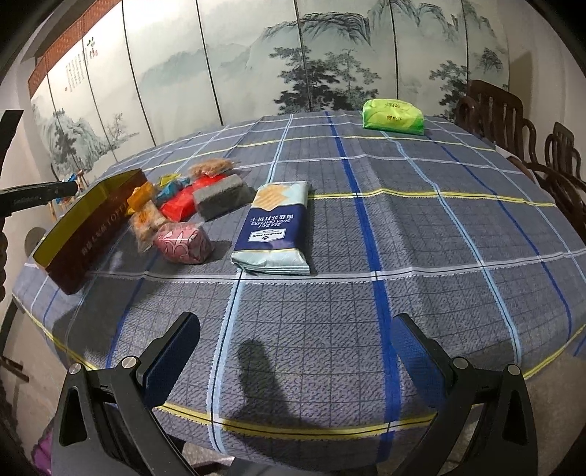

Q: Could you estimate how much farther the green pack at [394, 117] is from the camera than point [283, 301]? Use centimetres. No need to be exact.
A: 22 centimeters
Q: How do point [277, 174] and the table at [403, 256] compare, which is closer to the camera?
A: The table at [403, 256]
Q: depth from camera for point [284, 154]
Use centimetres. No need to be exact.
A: 35 centimeters
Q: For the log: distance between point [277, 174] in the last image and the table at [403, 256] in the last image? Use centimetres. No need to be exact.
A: 20 centimeters
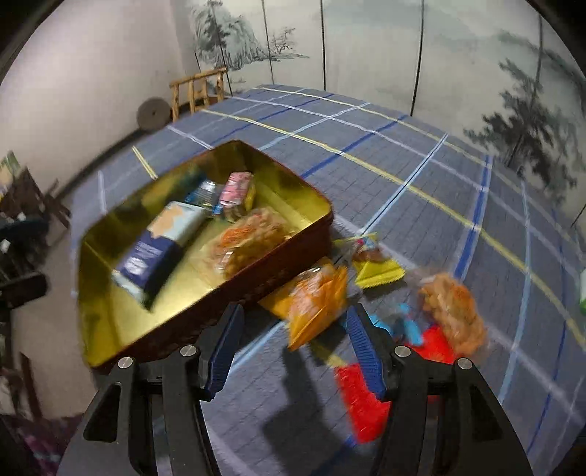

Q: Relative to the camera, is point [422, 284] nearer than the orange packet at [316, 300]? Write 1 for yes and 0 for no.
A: 0
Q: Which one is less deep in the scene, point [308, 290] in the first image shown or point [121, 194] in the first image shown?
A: Point [308, 290] in the first image shown
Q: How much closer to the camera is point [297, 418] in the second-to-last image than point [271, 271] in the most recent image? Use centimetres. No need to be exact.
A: 6 centimeters
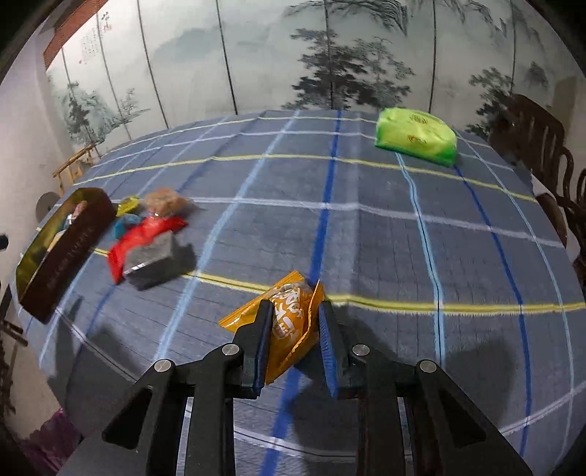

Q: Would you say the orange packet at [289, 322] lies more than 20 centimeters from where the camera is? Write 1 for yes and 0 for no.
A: 0
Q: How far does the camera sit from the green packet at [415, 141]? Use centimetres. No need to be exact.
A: 28 centimeters
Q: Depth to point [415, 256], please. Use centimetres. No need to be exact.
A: 18 centimeters
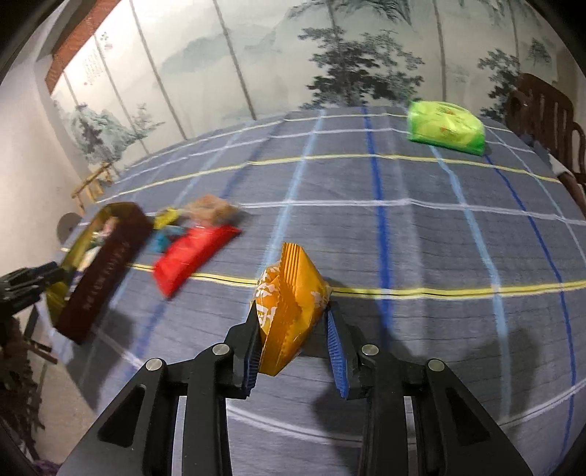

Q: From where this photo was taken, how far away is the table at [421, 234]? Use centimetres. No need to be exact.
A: 19 centimeters
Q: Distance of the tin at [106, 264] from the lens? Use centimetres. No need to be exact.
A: 23 centimeters
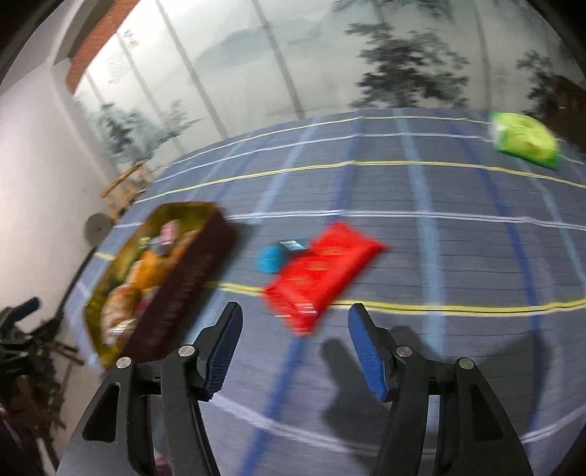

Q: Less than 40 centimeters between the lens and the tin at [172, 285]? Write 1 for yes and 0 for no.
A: 1
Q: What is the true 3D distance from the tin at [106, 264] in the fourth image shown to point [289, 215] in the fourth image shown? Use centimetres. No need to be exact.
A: 26 centimeters
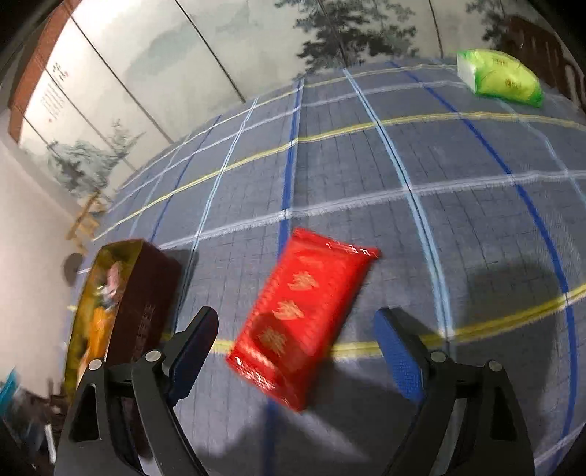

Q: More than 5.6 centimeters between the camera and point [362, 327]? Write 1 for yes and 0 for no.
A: 1
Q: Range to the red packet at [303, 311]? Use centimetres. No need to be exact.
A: 12 centimeters
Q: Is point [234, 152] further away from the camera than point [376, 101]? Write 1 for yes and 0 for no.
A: 1
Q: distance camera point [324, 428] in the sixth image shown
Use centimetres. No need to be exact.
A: 9 centimeters
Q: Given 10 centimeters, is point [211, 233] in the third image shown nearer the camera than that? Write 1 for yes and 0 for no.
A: 0
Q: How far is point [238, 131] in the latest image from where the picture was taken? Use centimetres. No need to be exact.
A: 34 centimeters
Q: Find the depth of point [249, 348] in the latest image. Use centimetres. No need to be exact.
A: 12 centimeters
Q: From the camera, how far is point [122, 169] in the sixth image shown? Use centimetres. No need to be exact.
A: 121 centimeters
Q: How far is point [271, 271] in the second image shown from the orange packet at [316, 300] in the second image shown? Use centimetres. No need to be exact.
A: 4 centimeters
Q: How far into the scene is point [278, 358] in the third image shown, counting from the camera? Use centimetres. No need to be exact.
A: 10 centimeters
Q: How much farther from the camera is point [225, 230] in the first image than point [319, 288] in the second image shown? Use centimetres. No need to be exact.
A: 8 centimeters
